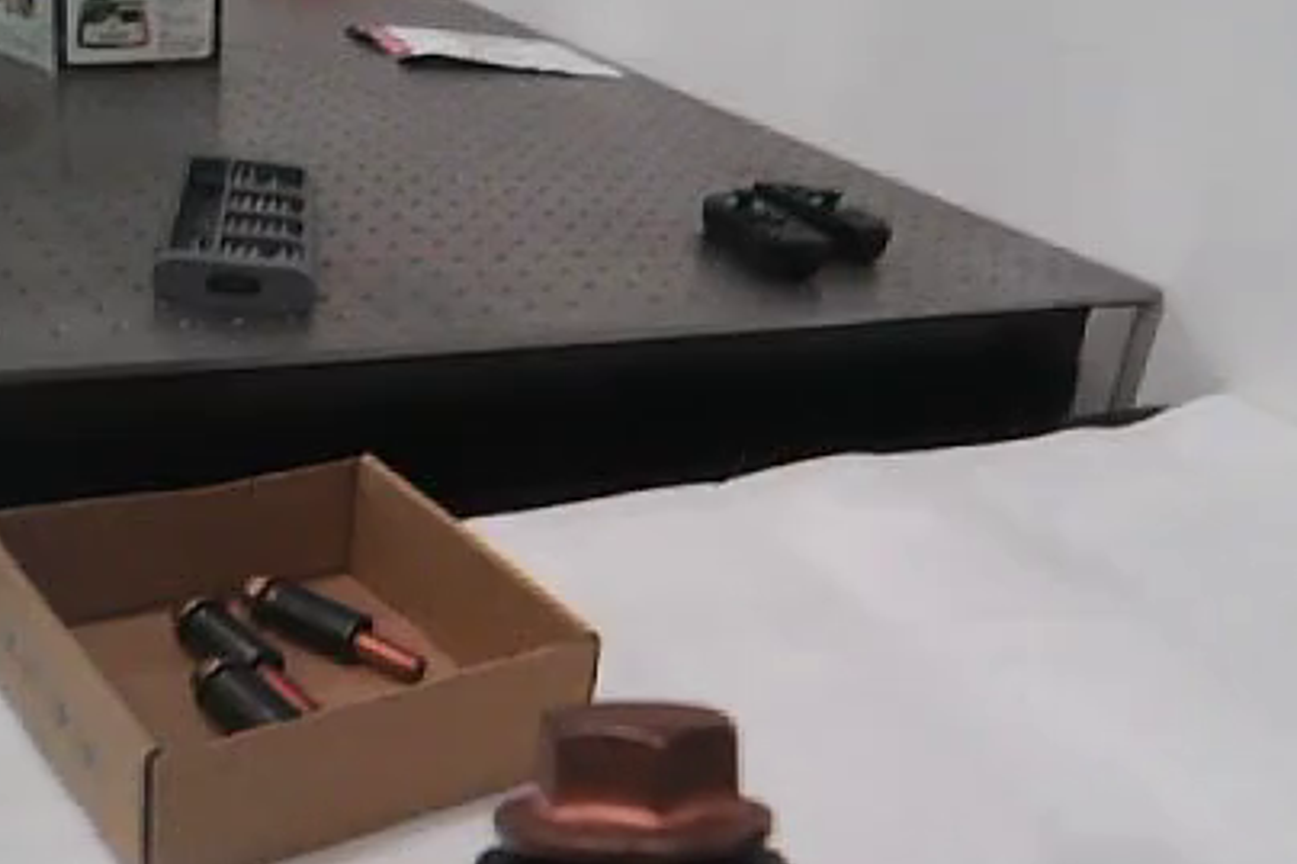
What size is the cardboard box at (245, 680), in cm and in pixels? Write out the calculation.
Physical span ~ 16.9 cm
Endpoints: (19, 713), (588, 632)
Span in pixels = sqrt((588 - 19)**2 + (713 - 632)**2) = 575 px
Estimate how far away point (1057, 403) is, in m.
0.939
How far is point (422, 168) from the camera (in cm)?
94.2
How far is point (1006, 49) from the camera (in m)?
1.015
